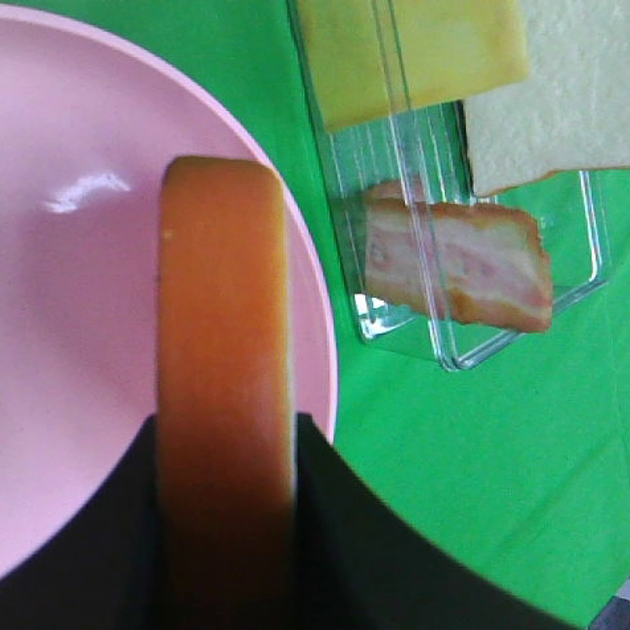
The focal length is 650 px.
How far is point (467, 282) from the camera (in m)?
0.229
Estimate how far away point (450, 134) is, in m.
0.325
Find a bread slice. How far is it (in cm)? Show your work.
Pixel: (224, 420)
Edges: (158, 395), (290, 395)
Size in pixels = 290 - 158 = 132 px
Actual size ≈ 1.8 cm
Distance from the camera = focal length * actual size / size in pixels = 650 * 1.8 / 132 = 8.9 cm
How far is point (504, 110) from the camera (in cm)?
30.7
